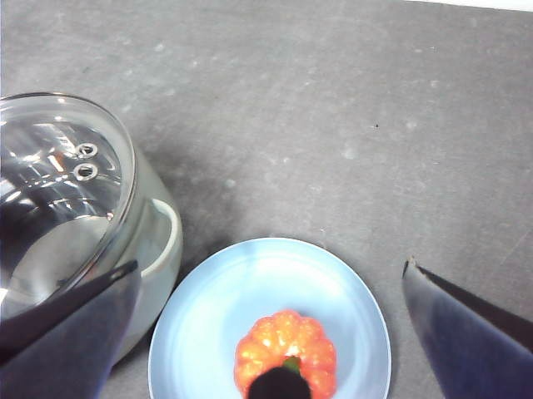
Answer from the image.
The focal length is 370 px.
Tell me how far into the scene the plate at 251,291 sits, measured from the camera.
Approximately 0.361 m.
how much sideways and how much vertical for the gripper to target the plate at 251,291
Left: 0.021 m, down: 0.142 m.
